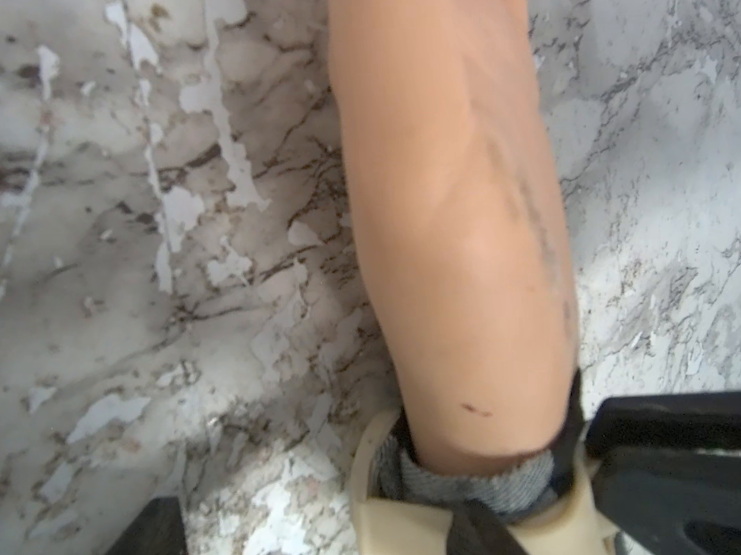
Camera view: the beige strap @ x=405, y=527 left or right of the gripper?

right

I want to know how far the beige strap @ x=405, y=527 is from the camera. Give it in cm.

about 10.4 centimeters

